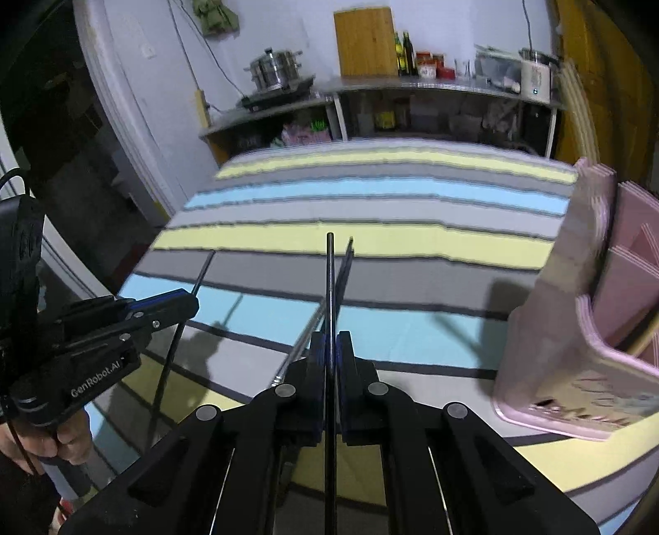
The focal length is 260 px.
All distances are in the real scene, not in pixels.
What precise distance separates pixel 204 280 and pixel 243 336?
104 millimetres

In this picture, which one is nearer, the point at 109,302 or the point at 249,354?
the point at 109,302

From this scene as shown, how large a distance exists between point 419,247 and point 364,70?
1335 mm

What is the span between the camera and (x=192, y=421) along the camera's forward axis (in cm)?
5.8

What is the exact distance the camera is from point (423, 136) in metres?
1.193

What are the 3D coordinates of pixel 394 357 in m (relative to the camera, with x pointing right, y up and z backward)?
(0.048, -0.066, -0.175)

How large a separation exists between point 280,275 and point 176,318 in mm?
123

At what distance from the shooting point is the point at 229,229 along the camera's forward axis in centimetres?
33.3

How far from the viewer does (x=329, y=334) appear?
0.116 metres

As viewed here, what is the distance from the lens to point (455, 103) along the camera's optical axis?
1.041m

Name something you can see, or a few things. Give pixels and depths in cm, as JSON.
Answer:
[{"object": "bench", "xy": [391, 242], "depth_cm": 25.0}]

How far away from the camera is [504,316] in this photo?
0.172 meters

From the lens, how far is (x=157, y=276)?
11.95 inches

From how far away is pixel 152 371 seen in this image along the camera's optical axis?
205 millimetres

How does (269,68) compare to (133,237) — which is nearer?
(269,68)

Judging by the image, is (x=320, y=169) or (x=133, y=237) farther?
(x=133, y=237)

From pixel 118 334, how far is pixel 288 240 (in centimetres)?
21.3

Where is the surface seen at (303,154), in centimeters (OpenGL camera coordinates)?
(-4.8, 21.5, -45.2)
